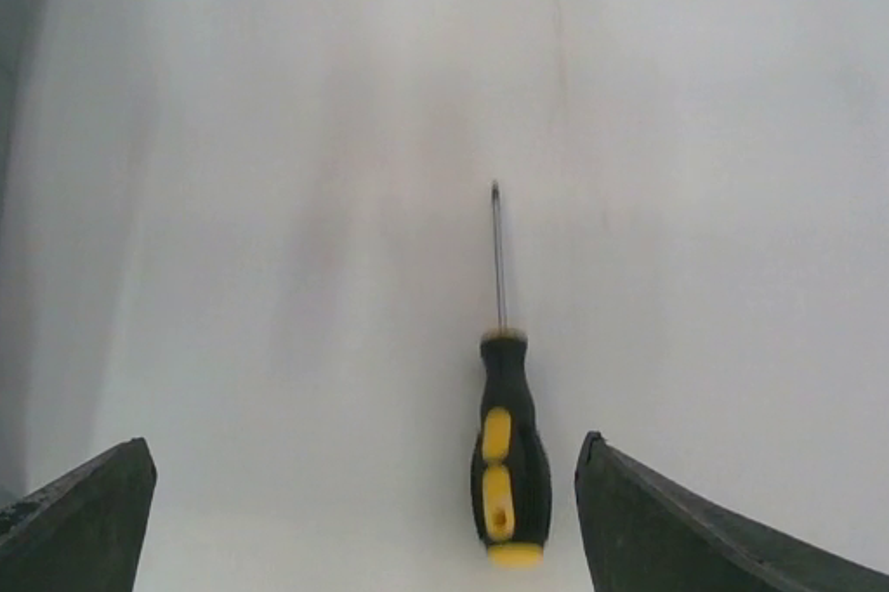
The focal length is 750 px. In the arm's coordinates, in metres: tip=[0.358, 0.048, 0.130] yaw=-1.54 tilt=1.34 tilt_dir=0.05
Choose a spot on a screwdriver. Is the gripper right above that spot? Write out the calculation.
Screwdriver: at (507, 462)
Where the gripper would land: (387, 575)
Error right in the image ≈ 0.041 m
Error up in the image ≈ 0.031 m
Image right, in the arm's axes = (cos(yaw), sin(yaw)) = (cos(-1.54), sin(-1.54)) = (0.031, -1.000)
Image up, in the arm's axes = (-sin(yaw), cos(yaw)) = (1.000, 0.031)
Move = error right · image right + error up · image up = 0.041 · (0.031, -1.000) + 0.031 · (1.000, 0.031) = (0.032, -0.040) m
New position = tip + move = (0.358, 0.048) + (0.032, -0.040) = (0.390, 0.008) m
Length of the move = √(0.032² + (-0.040)²) = 0.051 m
Lined up (within 0.02 m)? 0.051 ≥ 0.02, so no
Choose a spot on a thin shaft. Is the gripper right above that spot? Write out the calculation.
Thin shaft: at (493, 184)
Where the gripper would land: (387, 575)
Error right in the image ≈ 0.046 m
Error up in the image ≈ 0.160 m
Image right, in the arm's axes = (cos(yaw), sin(yaw)) = (cos(-1.54), sin(-1.54)) = (0.031, -1.000)
Image up, in the arm's axes = (-sin(yaw), cos(yaw)) = (1.000, 0.031)
Move = error right · image right + error up · image up = 0.046 · (0.031, -1.000) + 0.160 · (1.000, 0.031) = (0.161, -0.041) m
New position = tip + move = (0.358, 0.048) + (0.161, -0.041) = (0.519, 0.007) m
Length of the move = √(0.161² + (-0.041)²) = 0.166 m
Lined up (within 0.02 m)? 0.166 ≥ 0.02, so no
